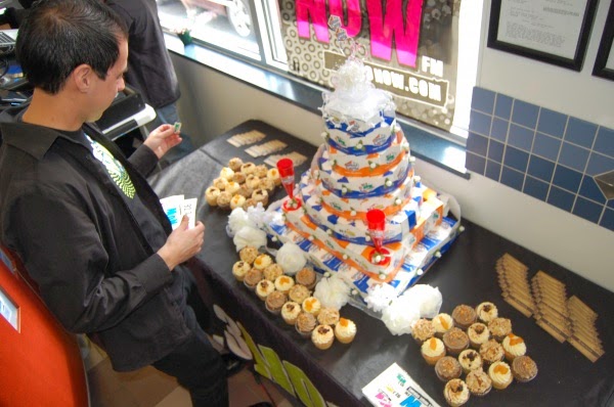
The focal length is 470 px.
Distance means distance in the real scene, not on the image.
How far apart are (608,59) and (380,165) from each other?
2.06ft

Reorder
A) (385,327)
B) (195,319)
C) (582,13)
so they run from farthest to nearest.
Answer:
(195,319)
(385,327)
(582,13)

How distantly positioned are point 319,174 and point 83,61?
2.52 ft

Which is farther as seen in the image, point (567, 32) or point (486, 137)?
point (486, 137)

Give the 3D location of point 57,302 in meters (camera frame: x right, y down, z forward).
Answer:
(-0.62, 0.25, 1.17)

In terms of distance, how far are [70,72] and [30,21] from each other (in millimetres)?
142

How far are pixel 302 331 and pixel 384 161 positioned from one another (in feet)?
1.93

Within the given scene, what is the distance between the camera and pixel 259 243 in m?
1.77

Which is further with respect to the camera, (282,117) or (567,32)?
(282,117)

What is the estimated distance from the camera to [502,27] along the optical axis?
1293 mm

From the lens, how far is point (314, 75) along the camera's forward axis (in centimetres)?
223

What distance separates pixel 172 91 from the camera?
2.67 metres

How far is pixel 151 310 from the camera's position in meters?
1.46

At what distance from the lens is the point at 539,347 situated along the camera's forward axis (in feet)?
4.42

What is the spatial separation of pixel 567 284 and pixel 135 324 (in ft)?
4.44

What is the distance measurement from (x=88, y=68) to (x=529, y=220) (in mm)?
1386

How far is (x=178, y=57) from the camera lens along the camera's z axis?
2.95 meters

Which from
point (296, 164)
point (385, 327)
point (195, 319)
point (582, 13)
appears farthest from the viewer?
point (296, 164)

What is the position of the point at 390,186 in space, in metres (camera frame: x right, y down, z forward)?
(0.26, -0.05, 1.47)

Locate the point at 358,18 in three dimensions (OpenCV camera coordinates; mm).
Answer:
(205, -732, 1867)

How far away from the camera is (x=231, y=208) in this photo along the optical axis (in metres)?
1.97

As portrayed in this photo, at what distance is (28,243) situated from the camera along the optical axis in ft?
3.64

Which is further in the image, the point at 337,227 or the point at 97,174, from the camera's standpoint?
the point at 337,227
